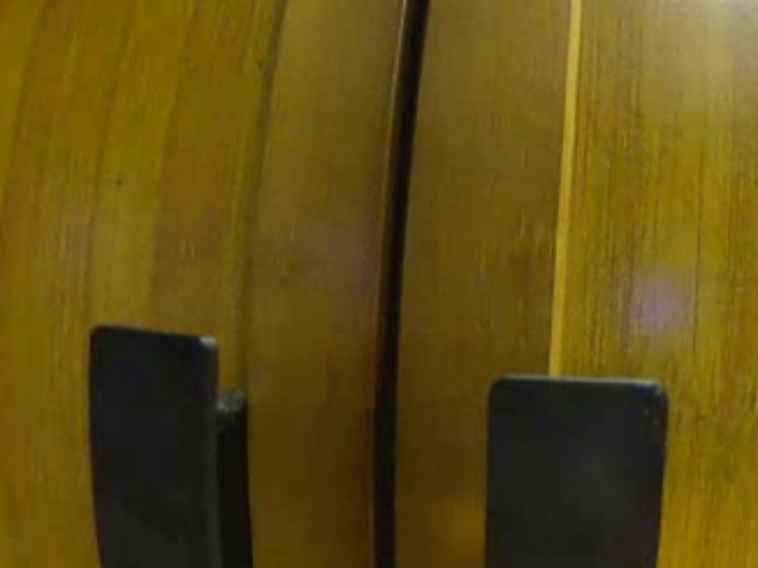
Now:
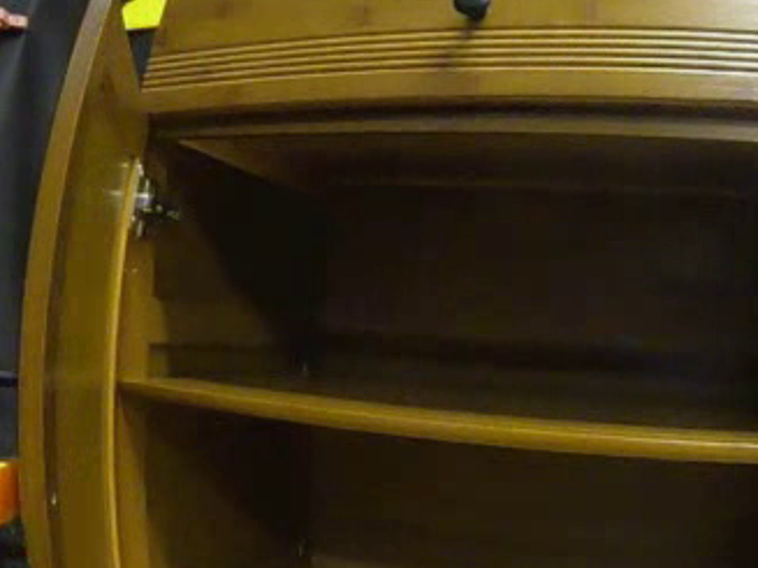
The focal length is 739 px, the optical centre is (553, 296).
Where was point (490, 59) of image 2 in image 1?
out of view
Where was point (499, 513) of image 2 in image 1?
hidden
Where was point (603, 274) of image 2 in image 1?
hidden
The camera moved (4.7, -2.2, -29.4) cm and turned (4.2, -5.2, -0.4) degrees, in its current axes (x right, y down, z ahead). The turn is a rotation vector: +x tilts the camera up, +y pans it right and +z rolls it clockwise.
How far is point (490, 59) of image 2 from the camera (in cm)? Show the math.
Same point in image 1: out of view, so can't triangulate
Depth ≈ 47.6 cm
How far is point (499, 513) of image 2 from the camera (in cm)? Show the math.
Same point in image 1: hidden, so can't triangulate
Depth ≈ 82.4 cm
